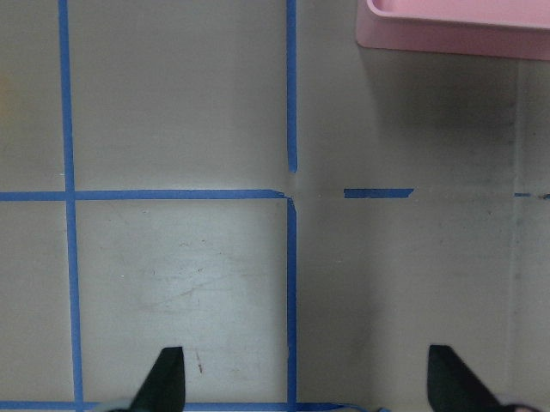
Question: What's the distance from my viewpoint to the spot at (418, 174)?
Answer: 42.7 cm

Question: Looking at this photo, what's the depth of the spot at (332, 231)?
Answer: 43.3 cm

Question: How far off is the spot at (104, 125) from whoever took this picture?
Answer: 42.8 cm

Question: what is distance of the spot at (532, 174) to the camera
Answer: 42.5 cm

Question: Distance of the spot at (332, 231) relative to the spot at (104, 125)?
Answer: 27.1 cm

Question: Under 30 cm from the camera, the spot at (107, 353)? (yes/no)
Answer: no

